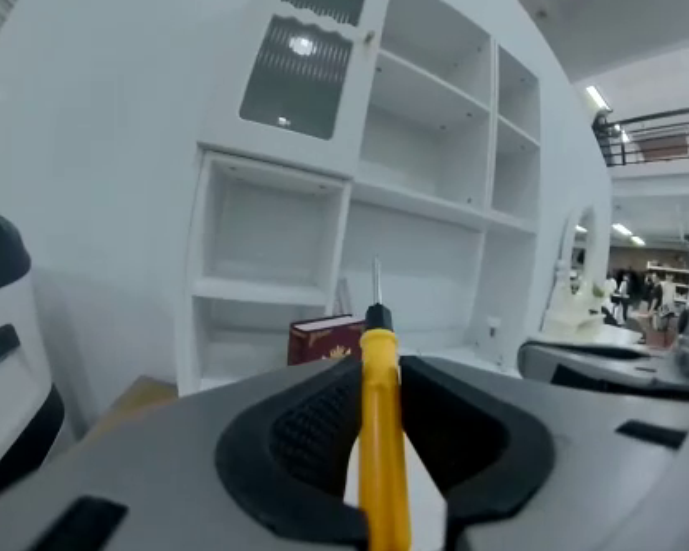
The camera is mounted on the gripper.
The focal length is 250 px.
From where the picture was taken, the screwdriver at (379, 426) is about 10 centimeters away.
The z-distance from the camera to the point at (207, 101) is 36 centimeters.
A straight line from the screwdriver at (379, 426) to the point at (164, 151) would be 79 centimeters long.
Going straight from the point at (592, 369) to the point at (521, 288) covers 84 centimeters.
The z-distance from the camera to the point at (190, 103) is 55 centimeters.
